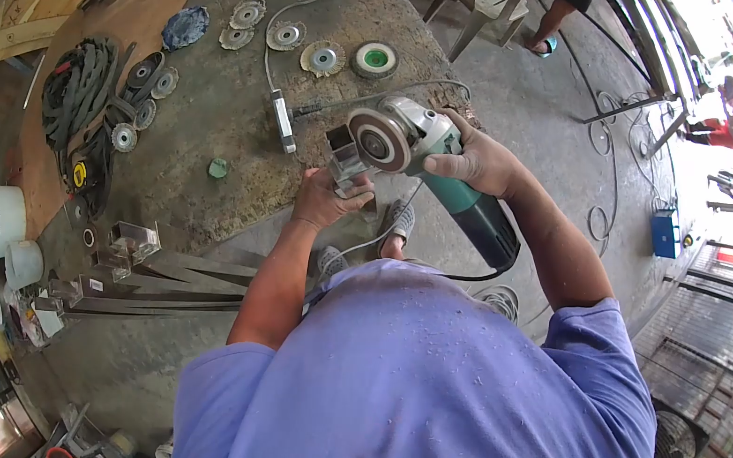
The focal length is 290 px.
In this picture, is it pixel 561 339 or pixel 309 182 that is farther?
pixel 309 182

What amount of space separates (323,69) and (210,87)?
0.26 meters

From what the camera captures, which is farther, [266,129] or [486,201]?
[266,129]

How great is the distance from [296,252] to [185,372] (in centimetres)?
23.8

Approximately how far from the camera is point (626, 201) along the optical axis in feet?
4.77

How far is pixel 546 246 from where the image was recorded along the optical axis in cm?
30.3

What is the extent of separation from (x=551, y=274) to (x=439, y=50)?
1.704 feet

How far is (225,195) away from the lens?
1.791 feet

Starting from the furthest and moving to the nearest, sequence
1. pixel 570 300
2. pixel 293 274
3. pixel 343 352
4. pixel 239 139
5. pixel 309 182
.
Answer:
pixel 239 139, pixel 309 182, pixel 293 274, pixel 570 300, pixel 343 352

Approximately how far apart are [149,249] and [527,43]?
6.785ft

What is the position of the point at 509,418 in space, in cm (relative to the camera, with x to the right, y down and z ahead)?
(10.2, 13.1, 15.2)

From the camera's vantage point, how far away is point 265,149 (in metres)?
0.54

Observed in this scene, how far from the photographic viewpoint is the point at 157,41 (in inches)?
18.95

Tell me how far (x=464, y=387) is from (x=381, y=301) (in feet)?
0.52

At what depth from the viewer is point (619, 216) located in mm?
1477

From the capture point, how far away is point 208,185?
53.9 centimetres

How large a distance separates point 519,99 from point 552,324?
4.947 ft

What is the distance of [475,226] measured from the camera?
0.34m

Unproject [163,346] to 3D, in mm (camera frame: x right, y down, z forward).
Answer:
(-1168, 672, 1264)

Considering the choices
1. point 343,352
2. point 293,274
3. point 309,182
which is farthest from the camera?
point 309,182

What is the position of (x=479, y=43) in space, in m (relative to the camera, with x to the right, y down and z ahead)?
(0.659, -1.074, 1.328)

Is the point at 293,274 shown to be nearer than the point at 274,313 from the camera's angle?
No

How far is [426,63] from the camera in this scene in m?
0.55
